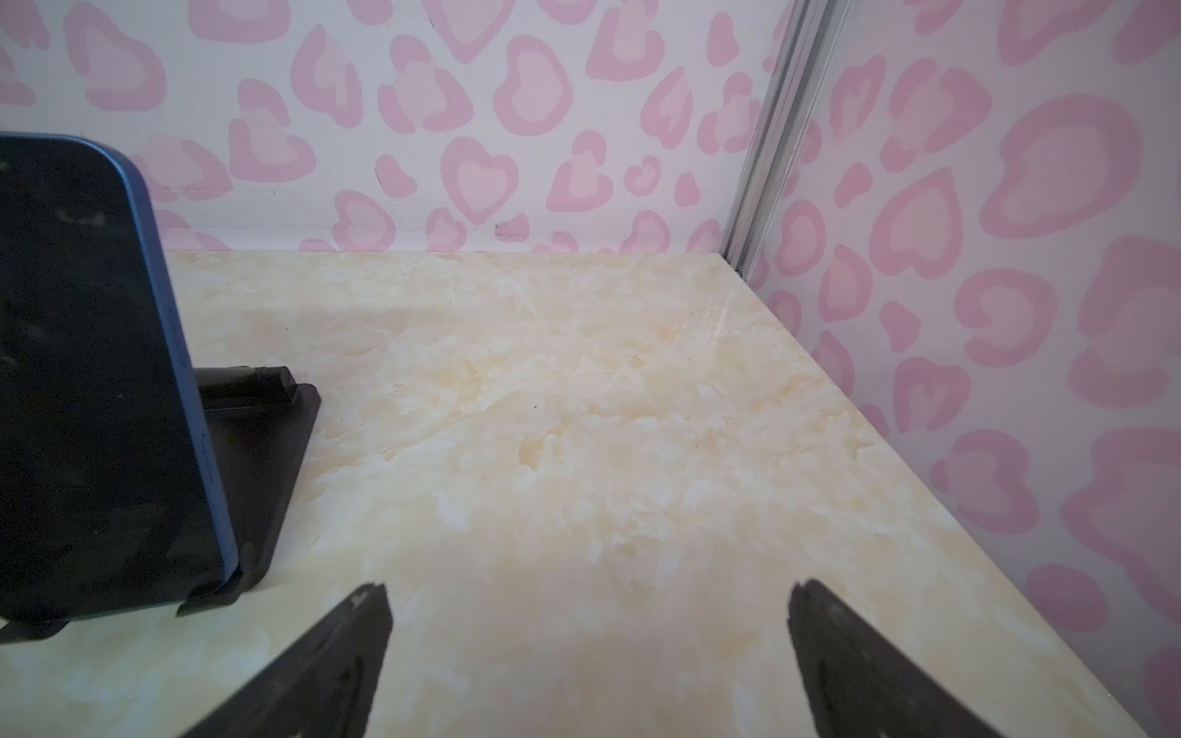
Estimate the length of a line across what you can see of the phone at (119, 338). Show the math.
Actual size ~ 14.5 cm
Edge pixels: (119, 154), (119, 609)
Size in the image = 609 - 154 = 455 px
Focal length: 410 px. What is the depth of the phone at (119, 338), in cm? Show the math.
Depth = focal length * actual size / size in the image = 410 * 14.5 / 455 = 13.1 cm
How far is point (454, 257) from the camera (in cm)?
40.0
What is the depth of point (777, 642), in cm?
18.3
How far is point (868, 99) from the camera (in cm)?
34.5
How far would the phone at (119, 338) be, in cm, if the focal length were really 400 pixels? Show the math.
Depth = focal length * actual size / size in the image = 400 * 14.5 / 455 = 12.7 cm
